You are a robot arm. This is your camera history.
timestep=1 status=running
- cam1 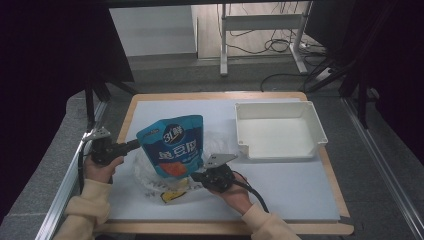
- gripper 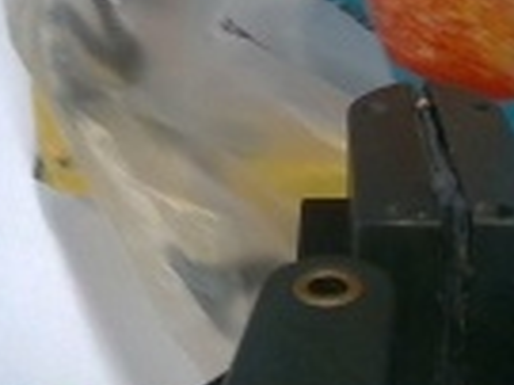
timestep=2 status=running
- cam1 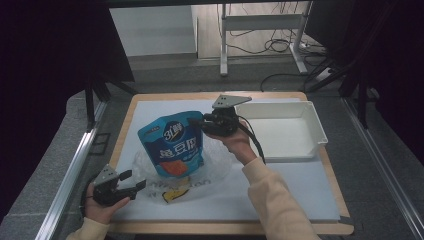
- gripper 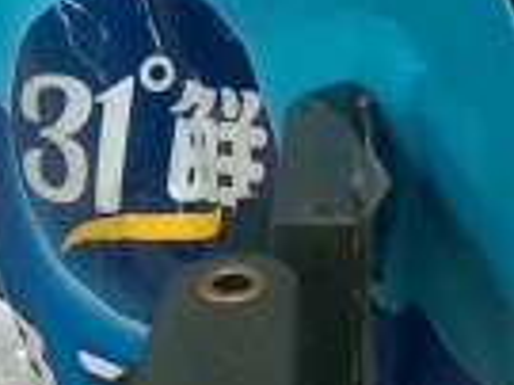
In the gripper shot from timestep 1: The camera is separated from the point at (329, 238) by 3.5 in.
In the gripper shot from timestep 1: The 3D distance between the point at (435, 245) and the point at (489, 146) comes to 0.7 in.
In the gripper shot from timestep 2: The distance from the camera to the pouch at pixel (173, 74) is 5.2 in.
